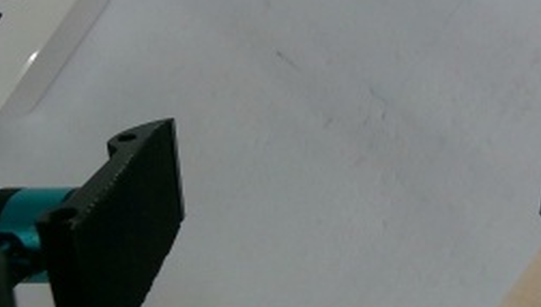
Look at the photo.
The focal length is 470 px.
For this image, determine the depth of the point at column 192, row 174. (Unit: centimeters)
25.5 cm
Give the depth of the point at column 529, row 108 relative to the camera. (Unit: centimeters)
24.6 cm
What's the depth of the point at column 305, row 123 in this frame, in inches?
9.8 in
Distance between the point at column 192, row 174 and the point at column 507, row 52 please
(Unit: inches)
7.2 in
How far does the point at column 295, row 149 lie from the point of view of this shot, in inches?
9.9 in
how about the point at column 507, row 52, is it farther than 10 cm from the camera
yes
